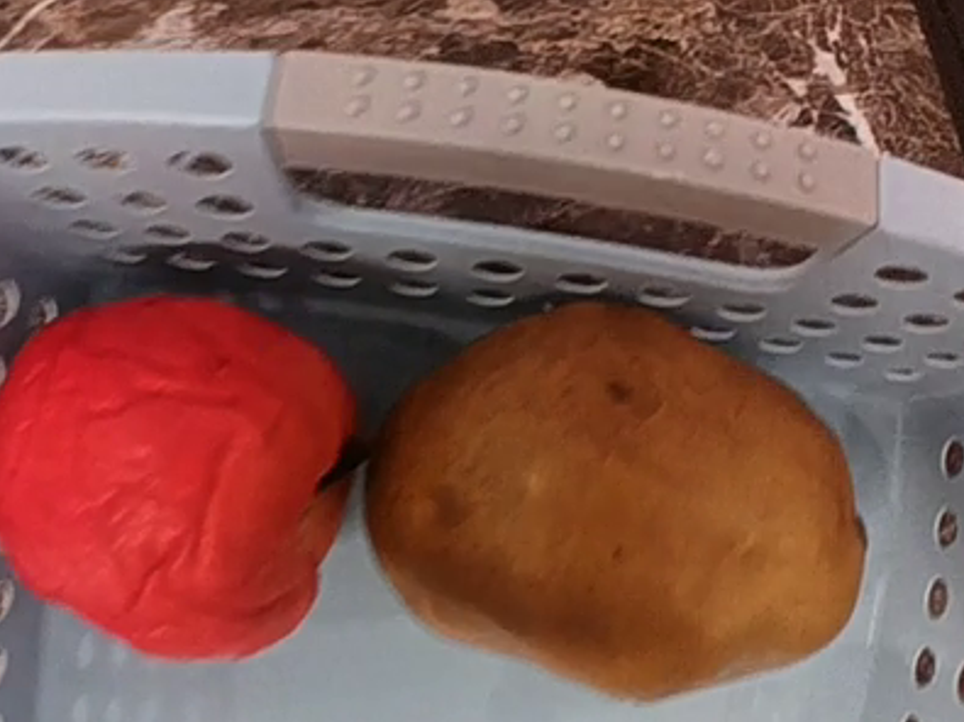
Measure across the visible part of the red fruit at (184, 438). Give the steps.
Actual span ≈ 5.4 cm
Edges: (93, 622), (248, 312)
Span in the image = √((248 − 93)² + (622 − 312)²) = 347 px
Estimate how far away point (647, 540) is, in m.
0.119
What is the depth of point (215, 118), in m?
0.097
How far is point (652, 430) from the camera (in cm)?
12.2
